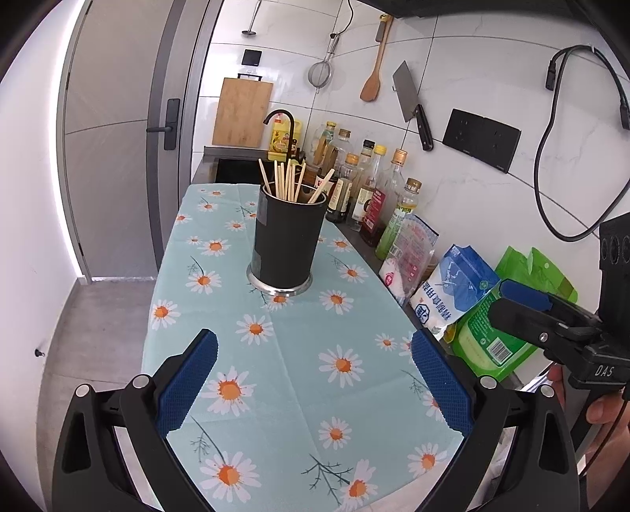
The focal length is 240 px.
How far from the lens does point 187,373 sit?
0.077 m

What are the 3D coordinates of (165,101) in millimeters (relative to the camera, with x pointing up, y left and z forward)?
(816, 758, 845)

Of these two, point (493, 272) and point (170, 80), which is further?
point (170, 80)

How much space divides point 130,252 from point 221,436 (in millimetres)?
1559

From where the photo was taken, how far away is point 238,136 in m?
1.080

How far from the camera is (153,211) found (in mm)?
1174

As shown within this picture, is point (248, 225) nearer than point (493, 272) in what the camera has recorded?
No

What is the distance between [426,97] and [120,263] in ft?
6.061

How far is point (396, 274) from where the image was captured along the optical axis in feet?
1.512

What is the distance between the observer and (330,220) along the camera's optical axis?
0.692 meters

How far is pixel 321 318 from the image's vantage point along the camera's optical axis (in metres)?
0.383

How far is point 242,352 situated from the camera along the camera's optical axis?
0.297m

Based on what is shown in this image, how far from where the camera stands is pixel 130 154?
928 mm

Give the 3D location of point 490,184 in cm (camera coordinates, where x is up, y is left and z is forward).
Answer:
(14.6, -32.0, 34.6)

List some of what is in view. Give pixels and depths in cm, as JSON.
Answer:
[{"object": "daisy-print cloth", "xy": [299, 374], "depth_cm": 29.1}, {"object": "cleaver", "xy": [412, 102], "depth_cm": 48.2}, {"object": "white-blue bag", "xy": [453, 288], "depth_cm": 37.3}, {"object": "black faucet", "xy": [291, 131], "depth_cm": 103.2}, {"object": "black cylindrical holder", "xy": [286, 240], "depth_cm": 35.3}]

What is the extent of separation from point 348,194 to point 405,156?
0.640 ft

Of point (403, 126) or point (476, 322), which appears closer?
point (476, 322)

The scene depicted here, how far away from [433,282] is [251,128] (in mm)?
1129
